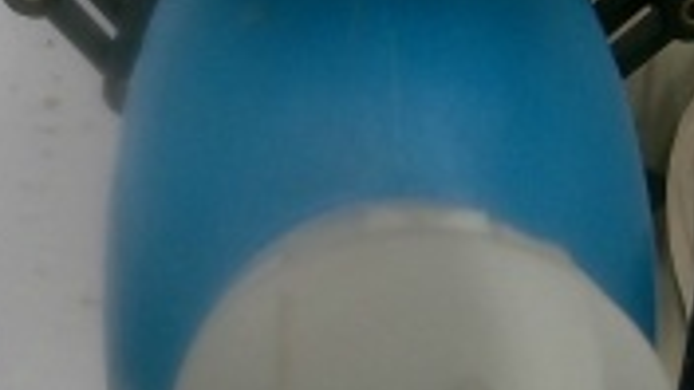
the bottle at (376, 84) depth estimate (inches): 3.6
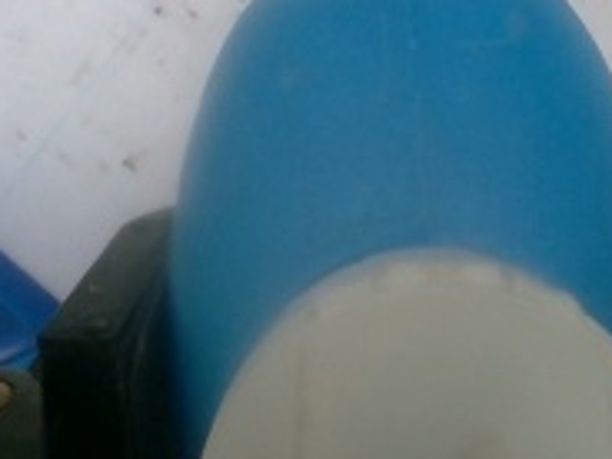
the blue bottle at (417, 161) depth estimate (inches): 2.7
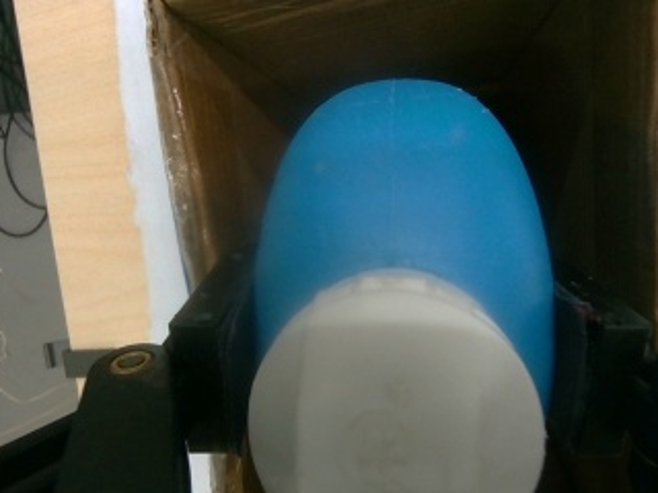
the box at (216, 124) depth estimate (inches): 4.5
